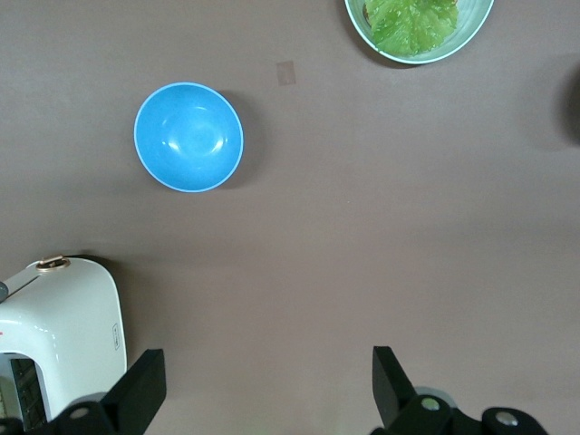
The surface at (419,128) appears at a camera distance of 50cm.
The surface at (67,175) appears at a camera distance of 49cm.
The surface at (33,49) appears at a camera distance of 45cm.
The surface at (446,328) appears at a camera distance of 59cm.
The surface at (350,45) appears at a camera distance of 47cm.
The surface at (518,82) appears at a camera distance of 49cm.
